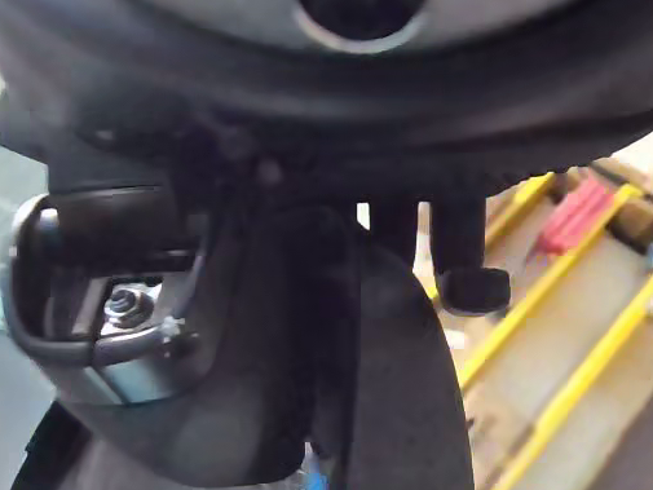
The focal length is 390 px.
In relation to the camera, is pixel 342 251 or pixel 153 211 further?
pixel 342 251

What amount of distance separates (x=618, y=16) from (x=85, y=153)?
7.5cm

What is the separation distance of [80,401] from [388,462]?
2.17 inches

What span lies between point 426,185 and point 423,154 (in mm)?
10

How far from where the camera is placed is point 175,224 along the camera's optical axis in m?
0.06

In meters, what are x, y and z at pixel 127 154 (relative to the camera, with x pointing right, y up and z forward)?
(-0.031, 0.014, 0.061)

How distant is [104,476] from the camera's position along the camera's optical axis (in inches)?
3.90

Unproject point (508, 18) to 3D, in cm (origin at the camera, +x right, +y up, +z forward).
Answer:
(2.2, 2.8, 4.9)

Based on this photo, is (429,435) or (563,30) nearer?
(563,30)

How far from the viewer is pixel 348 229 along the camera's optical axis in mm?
88

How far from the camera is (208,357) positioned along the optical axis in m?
0.06

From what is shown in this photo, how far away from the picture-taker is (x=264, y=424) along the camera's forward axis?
71 millimetres

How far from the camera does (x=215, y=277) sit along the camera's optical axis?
63mm

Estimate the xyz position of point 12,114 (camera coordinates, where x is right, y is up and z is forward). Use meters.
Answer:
(-0.056, 0.023, 0.071)

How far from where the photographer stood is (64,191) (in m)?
0.06

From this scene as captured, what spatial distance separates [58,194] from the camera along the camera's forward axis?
0.06 m

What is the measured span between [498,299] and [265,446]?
0.09m

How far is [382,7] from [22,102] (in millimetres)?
56

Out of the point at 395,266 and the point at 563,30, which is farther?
the point at 395,266

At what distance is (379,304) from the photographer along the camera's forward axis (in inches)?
3.41

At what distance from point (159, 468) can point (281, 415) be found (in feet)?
0.09
